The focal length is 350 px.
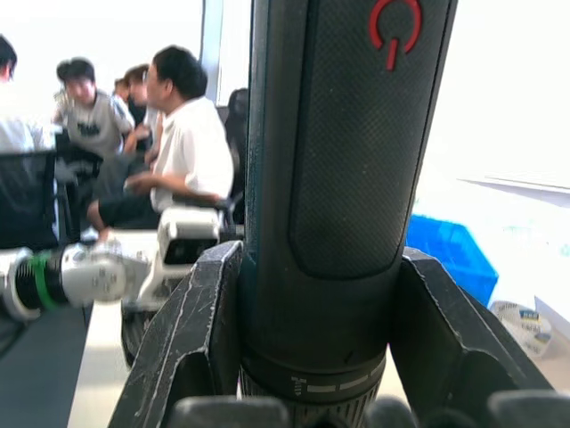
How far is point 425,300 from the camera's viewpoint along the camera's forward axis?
69 mm

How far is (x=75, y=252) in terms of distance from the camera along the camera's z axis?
33.0 centimetres

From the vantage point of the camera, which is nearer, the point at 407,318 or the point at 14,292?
the point at 407,318

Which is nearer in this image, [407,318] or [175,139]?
[407,318]

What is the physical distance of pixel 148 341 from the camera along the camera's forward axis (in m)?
0.06

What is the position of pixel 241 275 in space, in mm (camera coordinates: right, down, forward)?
(-10, 14, 77)

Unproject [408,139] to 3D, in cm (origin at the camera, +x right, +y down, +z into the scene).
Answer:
(2.1, -1.3, 6.1)

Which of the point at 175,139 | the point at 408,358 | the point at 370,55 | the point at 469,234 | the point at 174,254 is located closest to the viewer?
the point at 370,55

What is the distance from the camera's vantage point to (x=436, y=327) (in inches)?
2.53

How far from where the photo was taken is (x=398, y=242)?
2.77 inches

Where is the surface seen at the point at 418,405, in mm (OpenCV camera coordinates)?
(26, 38, 70)

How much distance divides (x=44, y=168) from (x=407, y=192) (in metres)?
1.47

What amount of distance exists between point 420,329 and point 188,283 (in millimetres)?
47

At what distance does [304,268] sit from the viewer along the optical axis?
0.07m

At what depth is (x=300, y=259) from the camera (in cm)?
6.6

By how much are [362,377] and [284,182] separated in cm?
4.9

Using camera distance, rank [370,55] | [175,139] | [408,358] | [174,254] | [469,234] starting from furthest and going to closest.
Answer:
[175,139], [469,234], [174,254], [408,358], [370,55]

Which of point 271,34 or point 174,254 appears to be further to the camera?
point 174,254

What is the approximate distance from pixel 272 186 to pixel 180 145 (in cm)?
141.9

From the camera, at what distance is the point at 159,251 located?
0.28 m

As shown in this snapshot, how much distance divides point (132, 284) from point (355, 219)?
1.020ft

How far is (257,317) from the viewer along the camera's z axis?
75mm
